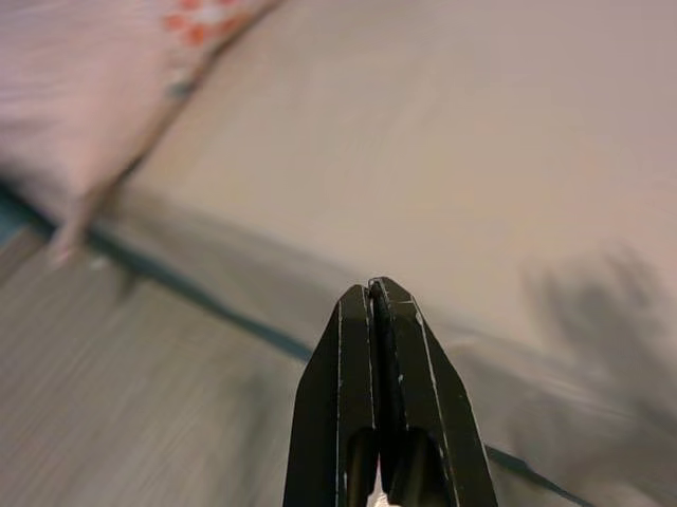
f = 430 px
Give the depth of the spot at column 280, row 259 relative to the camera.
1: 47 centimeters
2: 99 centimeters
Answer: 1
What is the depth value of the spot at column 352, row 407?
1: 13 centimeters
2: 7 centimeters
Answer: 2
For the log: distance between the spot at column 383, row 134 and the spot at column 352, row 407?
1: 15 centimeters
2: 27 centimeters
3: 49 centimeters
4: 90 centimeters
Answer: 3
